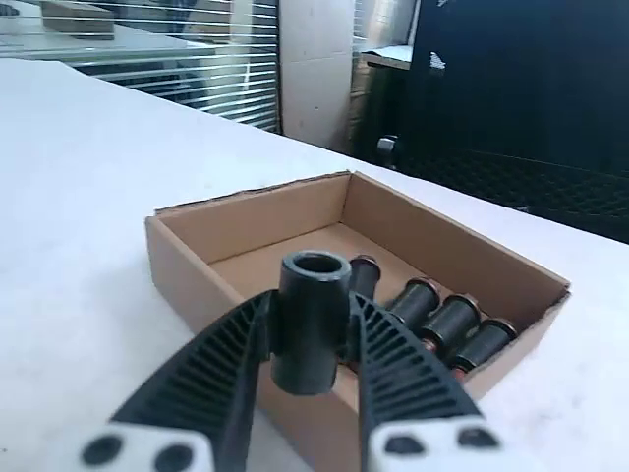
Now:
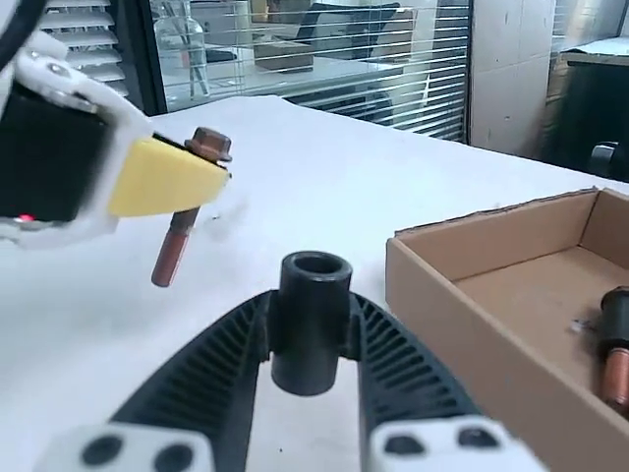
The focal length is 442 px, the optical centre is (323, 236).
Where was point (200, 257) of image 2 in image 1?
out of view
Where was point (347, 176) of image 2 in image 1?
[131, 155]
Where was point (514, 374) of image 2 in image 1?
hidden
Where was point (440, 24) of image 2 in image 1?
[251, 9]
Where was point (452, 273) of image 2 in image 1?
[221, 251]
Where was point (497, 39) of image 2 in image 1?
[304, 33]
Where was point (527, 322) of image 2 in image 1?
hidden
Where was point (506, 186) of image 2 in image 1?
[291, 170]
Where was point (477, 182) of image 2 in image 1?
[265, 165]
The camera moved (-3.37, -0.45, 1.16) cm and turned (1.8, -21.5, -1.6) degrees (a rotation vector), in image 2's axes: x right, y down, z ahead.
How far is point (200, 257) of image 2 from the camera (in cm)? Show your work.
Match in image 1: out of view, so can't triangulate
Depth by eye ~ 28.2 cm
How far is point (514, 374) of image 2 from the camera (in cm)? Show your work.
Match in image 1: hidden, so can't triangulate
Depth by eye ~ 16.5 cm
